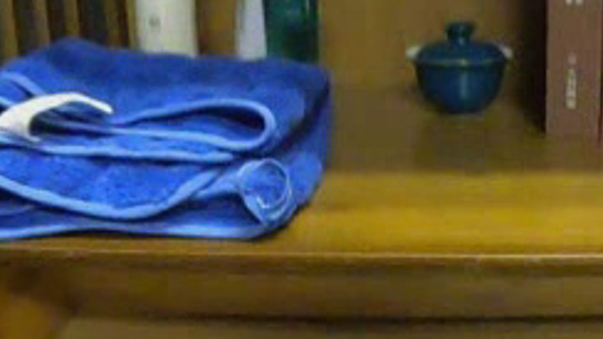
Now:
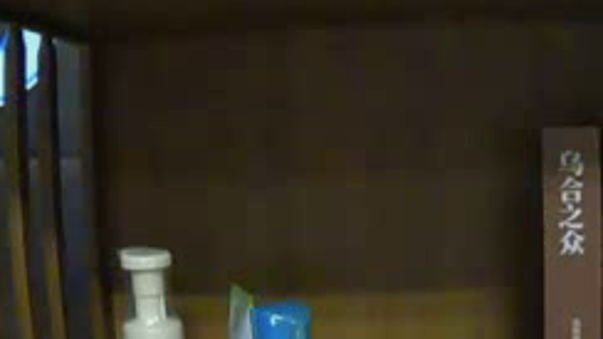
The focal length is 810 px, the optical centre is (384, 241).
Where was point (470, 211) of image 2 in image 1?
out of view
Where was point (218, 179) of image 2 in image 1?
out of view
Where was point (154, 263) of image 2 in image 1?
out of view
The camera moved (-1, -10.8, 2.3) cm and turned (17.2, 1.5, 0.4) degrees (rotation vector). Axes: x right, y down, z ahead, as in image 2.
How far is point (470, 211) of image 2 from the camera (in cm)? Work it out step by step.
Same point in image 1: out of view, so can't triangulate
Estimated depth ≈ 63.4 cm
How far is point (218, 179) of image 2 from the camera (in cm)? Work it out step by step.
Same point in image 1: out of view, so can't triangulate
Estimated depth ≈ 64.1 cm
